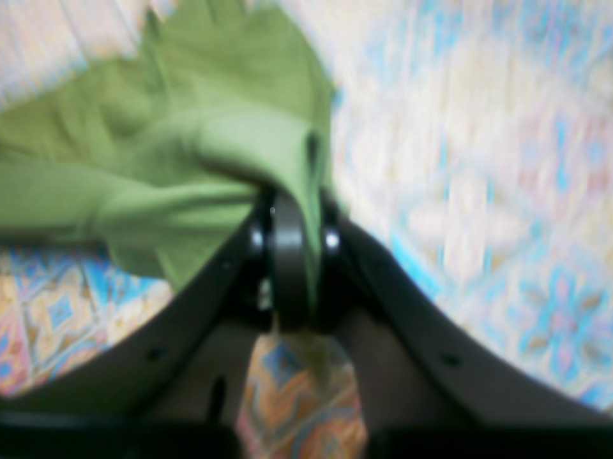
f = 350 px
(1) how far away is point [431, 162] from the camera in this shot
Round it.
Solution: 0.29 meters
(2) how far away is point [524, 337] from the camera in this shot
Round it.
Solution: 0.23 meters
(3) how far away is point [551, 162] from the camera in this shot
Round it.
Solution: 0.26 meters
(4) how far away is point [260, 375] from the camera in this shot
Round it.
Solution: 0.27 meters
